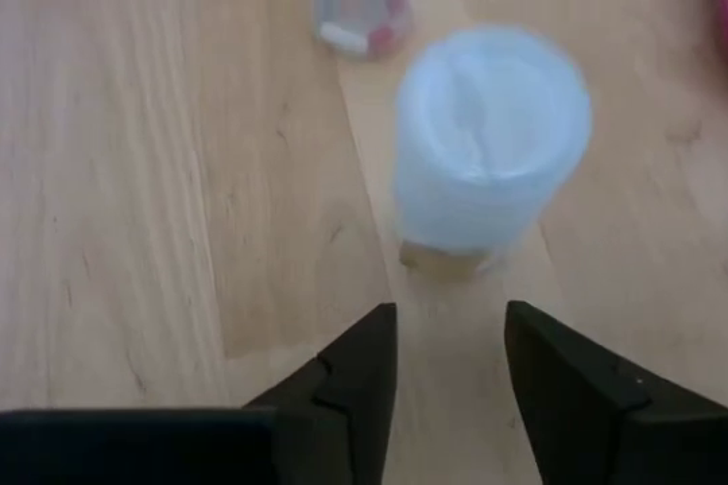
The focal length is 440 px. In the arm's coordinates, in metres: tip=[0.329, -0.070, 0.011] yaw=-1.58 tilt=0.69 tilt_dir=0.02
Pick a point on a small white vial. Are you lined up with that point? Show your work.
Small white vial: at (491, 148)
Spot straight below the gripper: (446, 327)
Error right in the picture ≈ 0.005 m
Error up in the picture ≈ 0.020 m
Picture right, in the arm's axes = (cos(yaw), sin(yaw)) = (cos(-1.58), sin(-1.58)) = (-0.009, -1.000)
Picture up, in the arm's axes = (-sin(yaw), cos(yaw)) = (1.000, -0.009)
Move = error right × picture right + error up × picture up = 0.005 × (-0.009, -1.000) + 0.020 × (1.000, -0.009) = (0.020, -0.005) m
Target = tip + move = (0.329, -0.070) + (0.020, -0.005) = (0.349, -0.075) m
Distance to move = √(0.020² + (-0.005)²) = 0.021 m
Lined up (within 0.02 m)? 0.021 ≥ 0.02, so no
